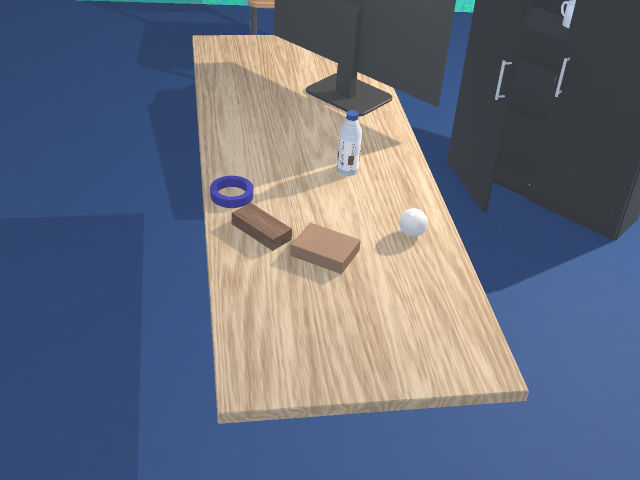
**State how much farther from the camera the monitor at (371, 46) is than the ball at (413, 222). [metres] Round it.**
About 0.4m

**Figure out whether pixel (62, 310) or the block at (261, 226) is nearer the camera.**
The block at (261, 226)

**quick check: pixel (352, 133) or pixel (467, 433) closer to cam?**
Pixel (352, 133)

